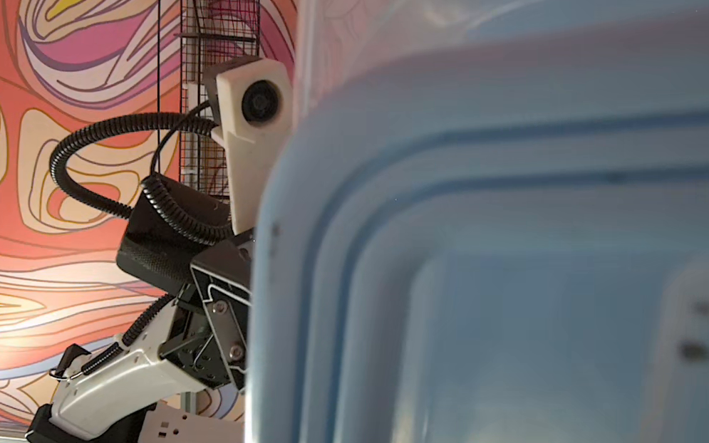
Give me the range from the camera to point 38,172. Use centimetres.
approximately 75.0 centimetres

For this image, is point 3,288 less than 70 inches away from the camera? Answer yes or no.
yes

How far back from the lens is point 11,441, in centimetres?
approximately 86.9 centimetres

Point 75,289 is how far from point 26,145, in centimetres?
approximately 24.9 centimetres

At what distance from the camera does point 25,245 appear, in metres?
approximately 0.780 metres

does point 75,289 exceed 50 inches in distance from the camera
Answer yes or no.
no

